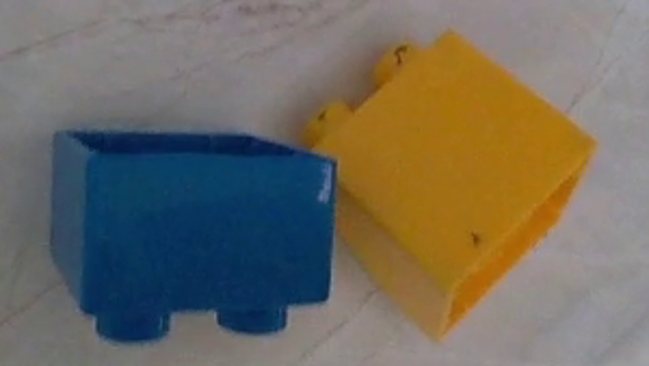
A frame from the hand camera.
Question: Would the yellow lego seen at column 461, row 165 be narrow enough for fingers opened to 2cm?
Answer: no

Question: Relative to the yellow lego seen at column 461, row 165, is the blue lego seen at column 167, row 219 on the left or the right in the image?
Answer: left

